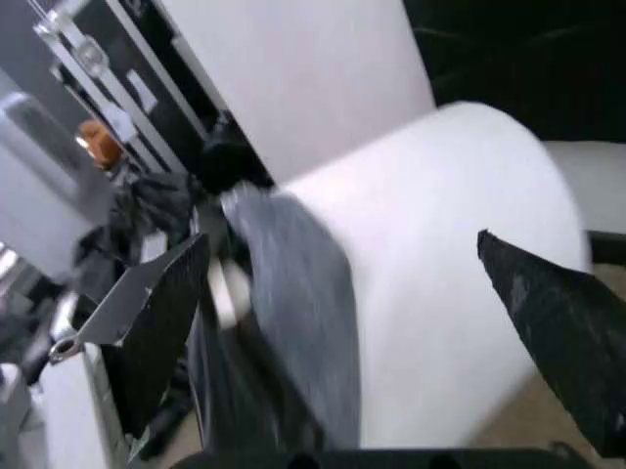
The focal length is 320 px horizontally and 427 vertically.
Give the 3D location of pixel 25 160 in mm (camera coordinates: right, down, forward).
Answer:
(-1150, -230, 1287)

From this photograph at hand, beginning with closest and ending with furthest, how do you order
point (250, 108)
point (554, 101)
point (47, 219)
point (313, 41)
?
1. point (554, 101)
2. point (313, 41)
3. point (250, 108)
4. point (47, 219)

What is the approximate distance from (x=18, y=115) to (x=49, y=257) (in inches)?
18.72

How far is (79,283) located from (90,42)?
588 millimetres

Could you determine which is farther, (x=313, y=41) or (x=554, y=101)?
(x=313, y=41)

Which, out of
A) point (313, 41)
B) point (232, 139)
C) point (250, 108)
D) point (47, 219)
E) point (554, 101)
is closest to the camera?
point (554, 101)

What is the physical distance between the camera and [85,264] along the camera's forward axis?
3.383 feet

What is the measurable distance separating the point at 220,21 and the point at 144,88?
618 mm

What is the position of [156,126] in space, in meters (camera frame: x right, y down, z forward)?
(-0.565, -0.307, 1.183)

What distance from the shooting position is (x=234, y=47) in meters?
0.707

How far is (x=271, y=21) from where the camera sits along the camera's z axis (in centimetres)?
59.3

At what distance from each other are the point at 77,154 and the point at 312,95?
153.5 centimetres

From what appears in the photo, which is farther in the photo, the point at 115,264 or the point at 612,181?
the point at 115,264

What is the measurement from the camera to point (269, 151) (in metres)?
0.916

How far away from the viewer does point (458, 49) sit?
39.1 centimetres

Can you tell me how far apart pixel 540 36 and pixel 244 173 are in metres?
0.874

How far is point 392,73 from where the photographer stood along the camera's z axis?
511 mm

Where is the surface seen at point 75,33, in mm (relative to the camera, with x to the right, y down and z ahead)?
(-741, -484, 1007)

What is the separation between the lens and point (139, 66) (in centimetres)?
111.9

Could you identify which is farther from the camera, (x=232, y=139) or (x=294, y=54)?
(x=232, y=139)

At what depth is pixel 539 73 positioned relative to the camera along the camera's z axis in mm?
360

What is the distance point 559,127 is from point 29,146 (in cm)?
179.5

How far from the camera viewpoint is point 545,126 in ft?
1.312
